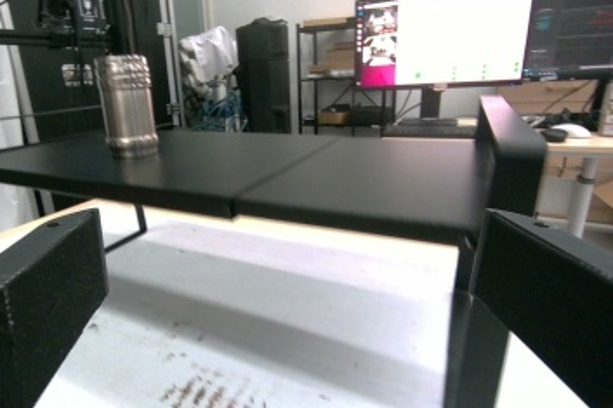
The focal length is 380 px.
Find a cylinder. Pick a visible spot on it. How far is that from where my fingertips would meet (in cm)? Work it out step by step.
Where the fingertips would meet: at (283, 227), depth ≈ 11.2 cm
Cylinder: at (127, 94), depth ≈ 29.5 cm
Forward = object depth − fingertip depth = 29.5 − 11.2 = 18.3 cm
Right of the fingertips ≈ -10.7 cm
Down from the fingertips ≈ -9.0 cm
Straight-line distance = √(forward² + right² + down²) = √(18.3² + (-10.7)² + (-9.0)²) = 23.0 cm
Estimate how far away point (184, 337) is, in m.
0.316
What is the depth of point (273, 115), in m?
2.463
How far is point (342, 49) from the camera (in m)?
2.913
